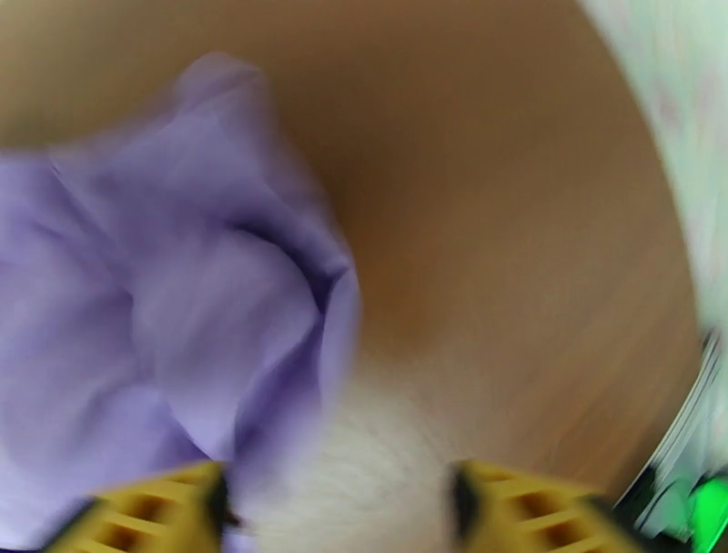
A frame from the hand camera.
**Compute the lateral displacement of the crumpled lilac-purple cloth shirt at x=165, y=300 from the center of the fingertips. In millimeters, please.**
83 to the left

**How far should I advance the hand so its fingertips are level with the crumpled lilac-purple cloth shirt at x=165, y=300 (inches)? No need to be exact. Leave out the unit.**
3

